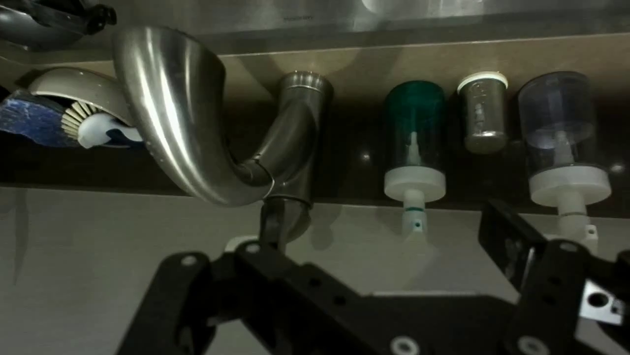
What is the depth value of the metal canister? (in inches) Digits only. 13.5
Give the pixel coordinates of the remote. not visible
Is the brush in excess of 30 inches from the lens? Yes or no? no
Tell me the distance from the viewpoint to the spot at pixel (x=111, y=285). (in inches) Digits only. 18.4
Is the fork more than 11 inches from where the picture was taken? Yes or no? no fork visible
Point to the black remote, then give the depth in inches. no black remote in this image
